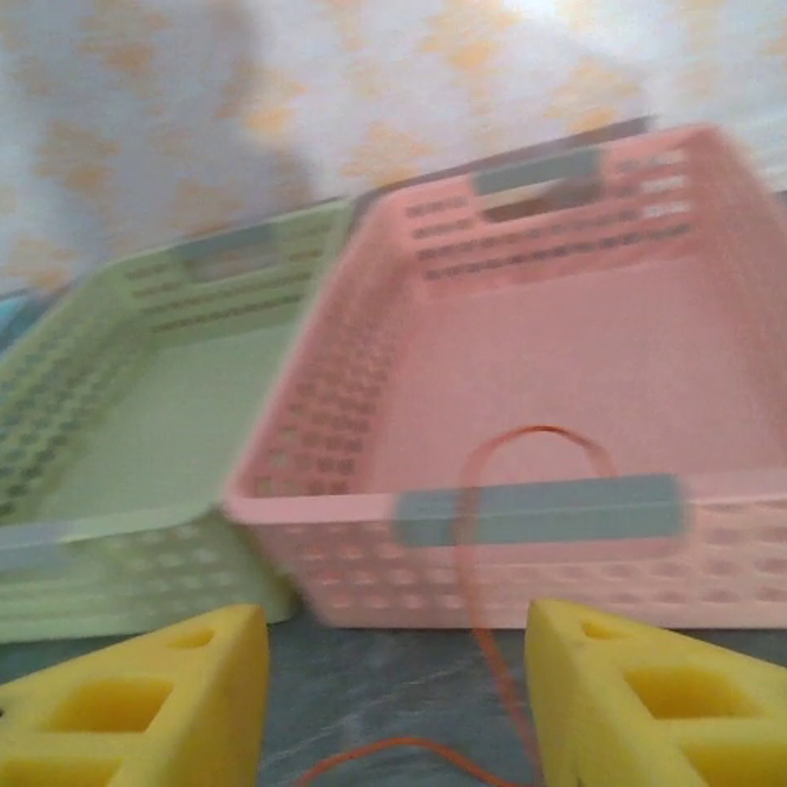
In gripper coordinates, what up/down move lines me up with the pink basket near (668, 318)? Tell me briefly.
Go 5.1cm down.

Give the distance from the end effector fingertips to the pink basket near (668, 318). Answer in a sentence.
The distance from the fingertips to the pink basket near (668, 318) is 32.0cm.

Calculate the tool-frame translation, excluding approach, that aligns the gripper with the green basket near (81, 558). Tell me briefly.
Go 11.7cm left and 9.0cm down.

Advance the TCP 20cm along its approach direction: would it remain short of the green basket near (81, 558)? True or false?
False

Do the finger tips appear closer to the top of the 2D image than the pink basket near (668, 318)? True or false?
False.

